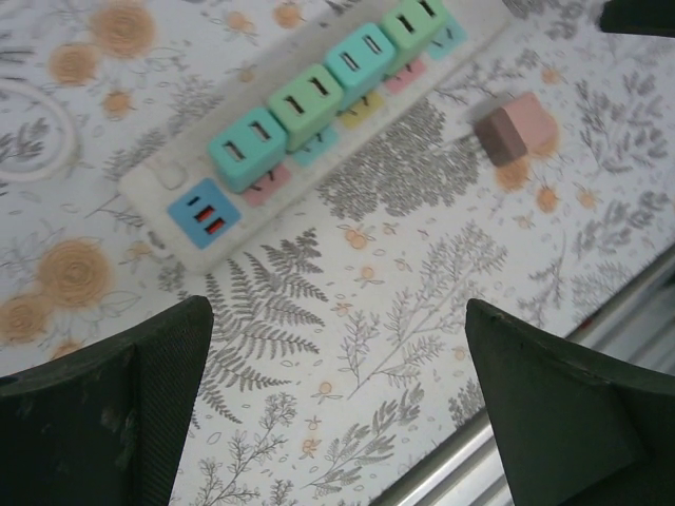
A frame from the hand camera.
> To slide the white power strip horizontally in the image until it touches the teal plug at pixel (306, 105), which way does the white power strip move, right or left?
right
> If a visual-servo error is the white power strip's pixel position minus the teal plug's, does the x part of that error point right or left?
left
